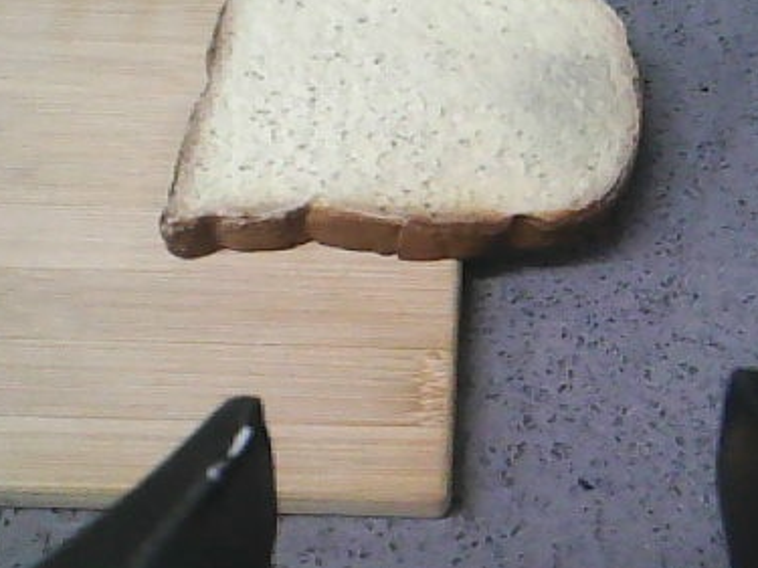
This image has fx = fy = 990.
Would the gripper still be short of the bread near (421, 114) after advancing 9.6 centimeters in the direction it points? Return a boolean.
True
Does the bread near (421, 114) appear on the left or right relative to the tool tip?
Left.
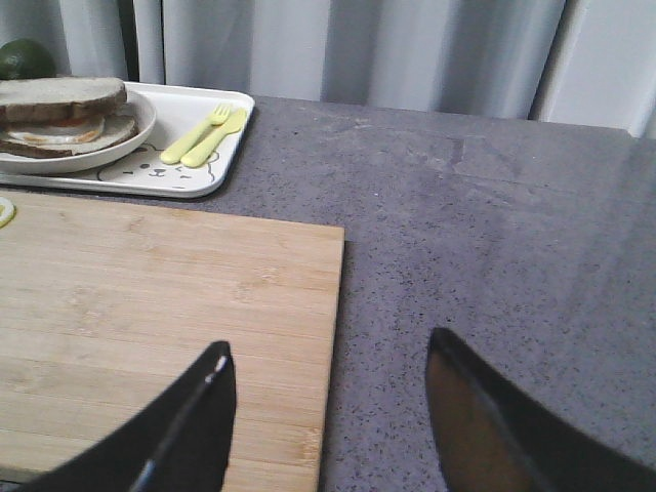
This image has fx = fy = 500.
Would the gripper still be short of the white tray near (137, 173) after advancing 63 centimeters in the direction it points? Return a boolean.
False
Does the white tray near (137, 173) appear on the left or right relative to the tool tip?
Left.
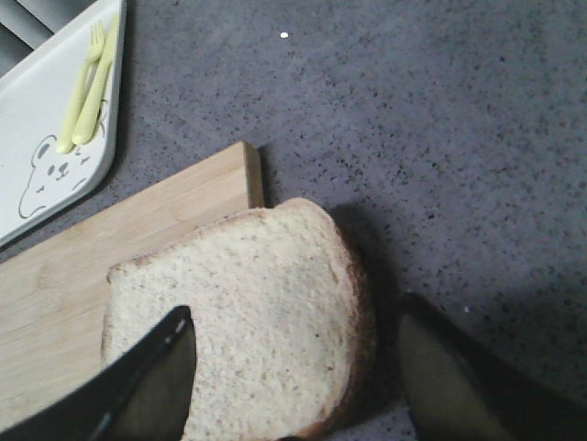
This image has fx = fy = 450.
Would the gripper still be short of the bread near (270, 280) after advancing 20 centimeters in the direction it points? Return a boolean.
False
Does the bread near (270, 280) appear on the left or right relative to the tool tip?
Left.
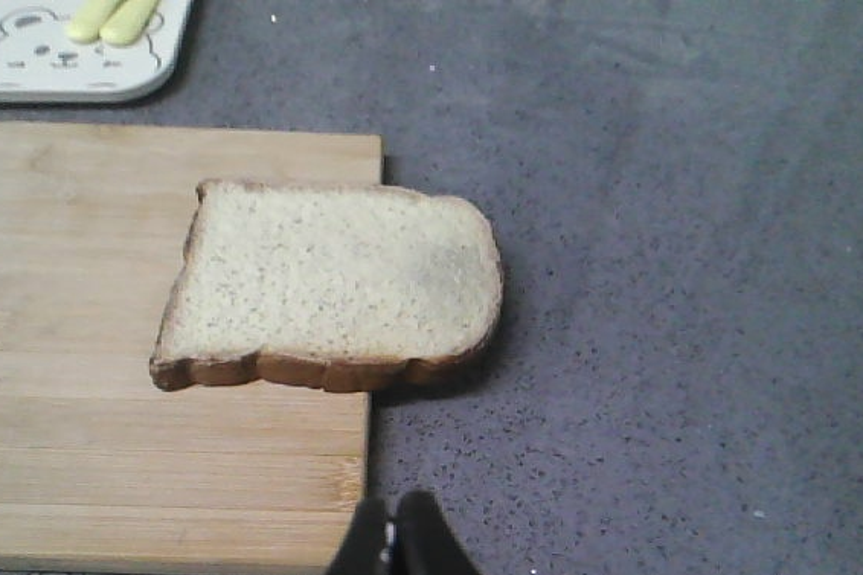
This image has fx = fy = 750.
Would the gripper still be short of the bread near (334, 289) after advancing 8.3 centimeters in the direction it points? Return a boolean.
True
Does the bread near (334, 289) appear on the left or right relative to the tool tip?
Left.
